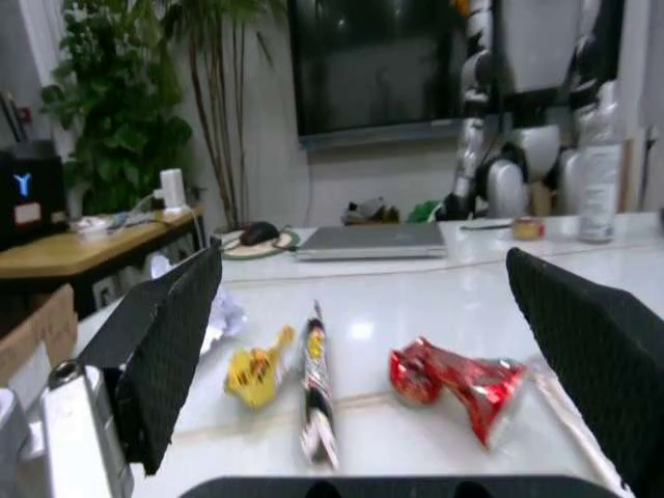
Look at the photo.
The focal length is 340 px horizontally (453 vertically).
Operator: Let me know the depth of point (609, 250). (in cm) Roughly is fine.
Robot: 60
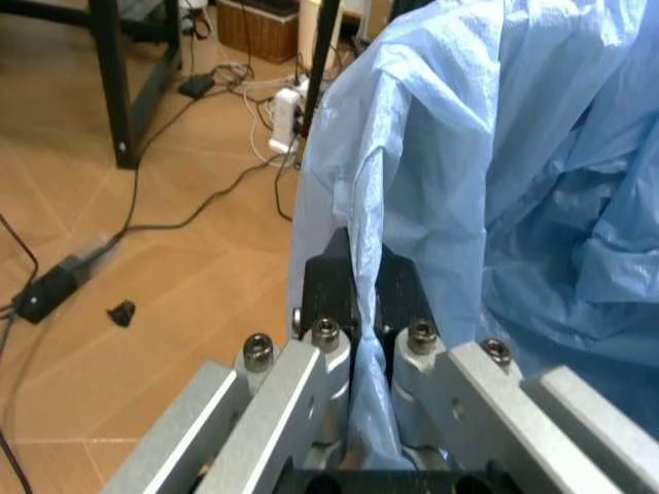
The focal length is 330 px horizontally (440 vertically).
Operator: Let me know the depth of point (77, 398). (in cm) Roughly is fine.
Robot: 58
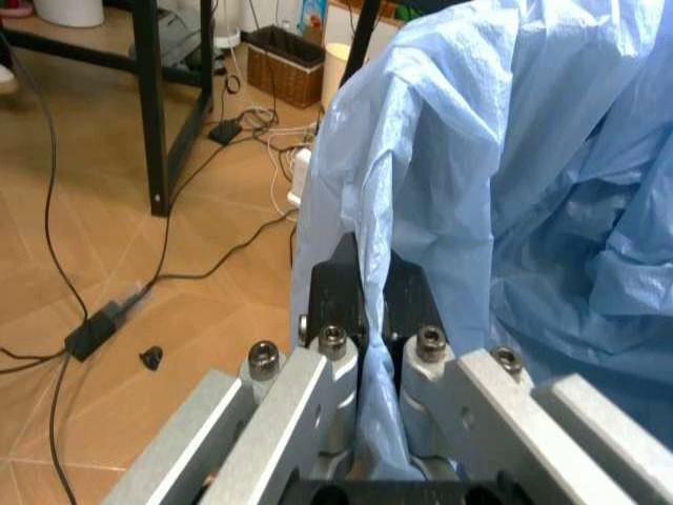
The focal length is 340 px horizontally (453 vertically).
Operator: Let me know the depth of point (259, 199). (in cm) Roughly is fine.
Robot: 134
